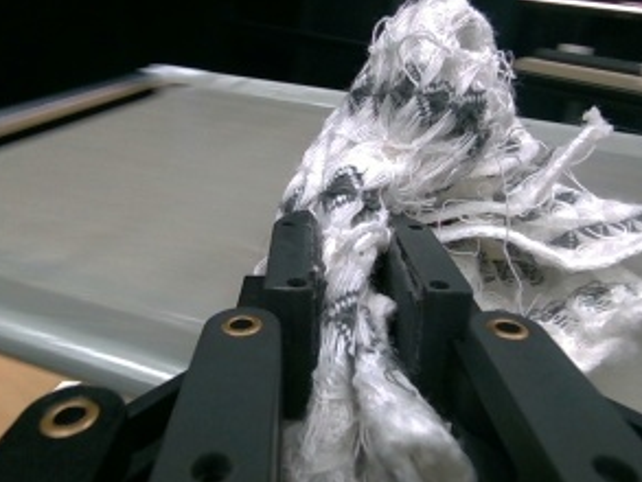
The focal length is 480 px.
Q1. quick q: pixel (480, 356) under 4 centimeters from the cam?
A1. no

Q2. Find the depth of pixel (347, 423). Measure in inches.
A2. approximately 3.1 inches

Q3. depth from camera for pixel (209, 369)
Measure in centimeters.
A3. approximately 6.3 centimeters

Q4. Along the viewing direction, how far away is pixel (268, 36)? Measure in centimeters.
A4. approximately 147.2 centimeters

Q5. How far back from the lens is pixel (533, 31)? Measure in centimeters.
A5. approximately 145.1 centimeters

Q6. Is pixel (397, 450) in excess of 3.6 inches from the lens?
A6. no

